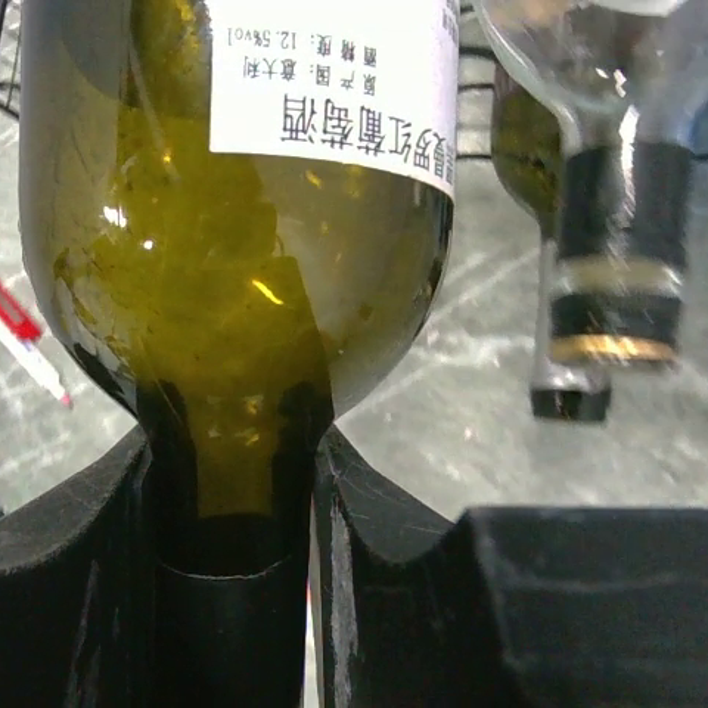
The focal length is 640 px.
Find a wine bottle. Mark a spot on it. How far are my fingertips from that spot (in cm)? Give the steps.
Where the fingertips would meet: pixel (244, 431), depth ~ 14.9 cm
Wine bottle: pixel (238, 124), depth ~ 8.1 cm
Ahead = object depth - fingertip depth = 8.1 - 14.9 = -6.8 cm
Right of the fingertips ~ 0.2 cm
Down from the fingertips ~ -4.7 cm
Total distance = sqrt(ahead**2 + right**2 + down**2) = sqrt((-6.8)**2 + 0.2**2 + (-4.7)**2) = 8.3 cm
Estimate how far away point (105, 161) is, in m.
0.088
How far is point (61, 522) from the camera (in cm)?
8.3
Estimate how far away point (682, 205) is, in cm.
15.0
